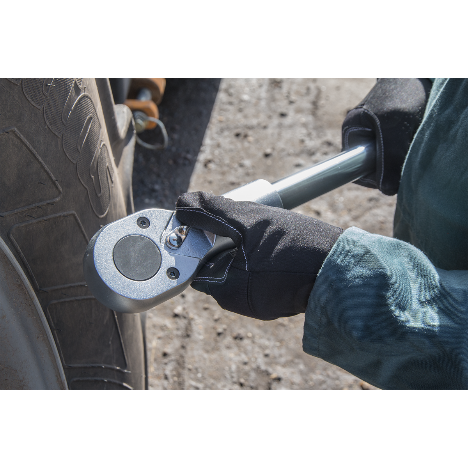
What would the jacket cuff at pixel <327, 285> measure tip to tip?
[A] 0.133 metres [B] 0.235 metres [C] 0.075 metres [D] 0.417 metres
[A] 0.133 metres
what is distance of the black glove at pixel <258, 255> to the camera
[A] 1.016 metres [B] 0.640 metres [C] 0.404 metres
[B] 0.640 metres
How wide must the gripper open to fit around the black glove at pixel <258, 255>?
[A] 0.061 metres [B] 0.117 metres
[B] 0.117 metres
